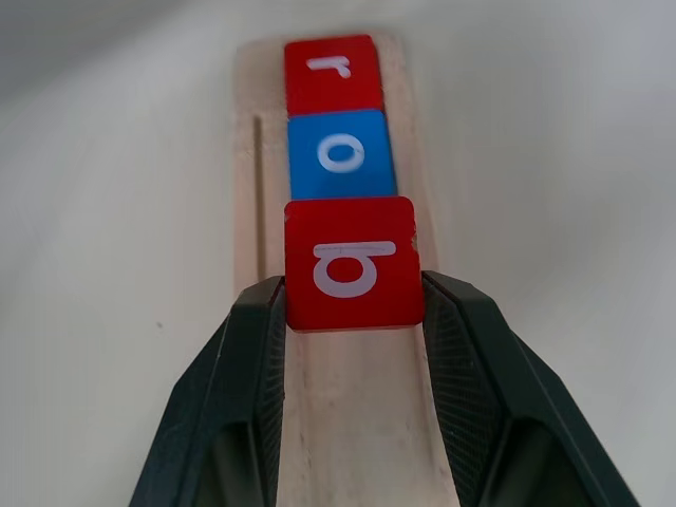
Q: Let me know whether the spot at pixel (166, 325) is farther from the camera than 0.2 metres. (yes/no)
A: No
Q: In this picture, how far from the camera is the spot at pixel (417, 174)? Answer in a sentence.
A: The spot at pixel (417, 174) sits about 0.136 metres away.
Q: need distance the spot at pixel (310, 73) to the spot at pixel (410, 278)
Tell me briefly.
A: Around 0.091 metres, point to point.
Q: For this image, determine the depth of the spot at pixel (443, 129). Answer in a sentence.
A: The camera is 0.142 metres from the spot at pixel (443, 129).
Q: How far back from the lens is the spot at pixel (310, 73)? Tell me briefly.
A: Around 0.149 metres.
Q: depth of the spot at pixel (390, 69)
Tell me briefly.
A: 0.153 metres, roughly.
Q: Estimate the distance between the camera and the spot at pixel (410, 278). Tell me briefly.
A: Maybe 0.097 metres.
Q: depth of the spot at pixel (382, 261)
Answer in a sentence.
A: The spot at pixel (382, 261) sits about 0.099 metres away.
